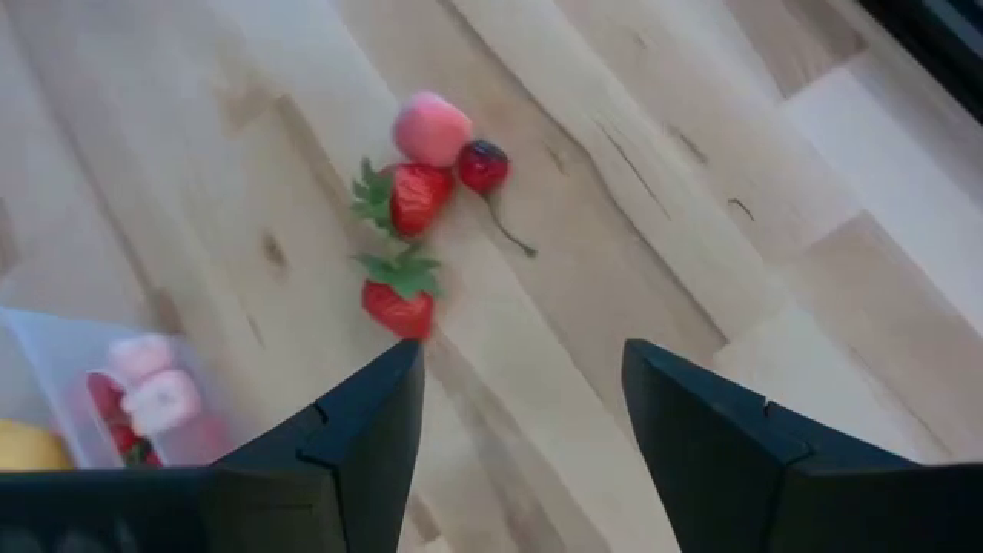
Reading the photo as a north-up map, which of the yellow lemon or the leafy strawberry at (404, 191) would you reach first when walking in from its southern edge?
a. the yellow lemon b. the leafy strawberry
a. the yellow lemon

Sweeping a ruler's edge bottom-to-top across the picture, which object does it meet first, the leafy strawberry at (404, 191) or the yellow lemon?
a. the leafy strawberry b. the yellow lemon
b. the yellow lemon

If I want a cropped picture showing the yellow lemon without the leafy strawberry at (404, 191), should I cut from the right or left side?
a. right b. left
a. right

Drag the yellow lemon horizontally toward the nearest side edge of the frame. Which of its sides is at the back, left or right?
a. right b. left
a. right

